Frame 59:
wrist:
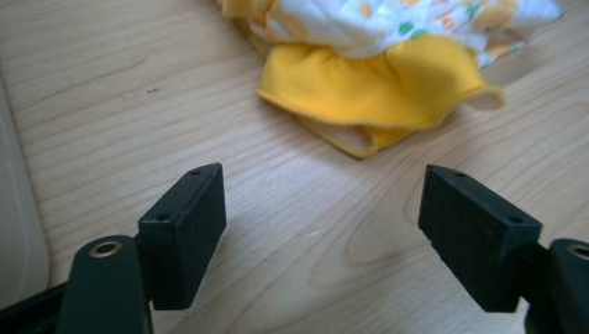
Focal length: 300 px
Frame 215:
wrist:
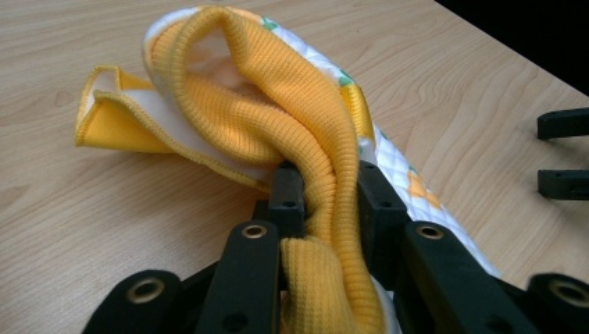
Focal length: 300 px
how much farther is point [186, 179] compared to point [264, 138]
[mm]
82 mm.
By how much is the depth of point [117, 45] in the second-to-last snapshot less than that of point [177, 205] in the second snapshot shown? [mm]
23 mm.
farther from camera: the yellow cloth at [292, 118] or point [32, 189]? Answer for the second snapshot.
Point [32, 189].
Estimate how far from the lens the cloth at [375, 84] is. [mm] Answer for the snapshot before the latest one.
125 mm.
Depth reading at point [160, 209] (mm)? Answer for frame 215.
169 mm.
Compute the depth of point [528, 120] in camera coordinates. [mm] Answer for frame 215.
277 mm.
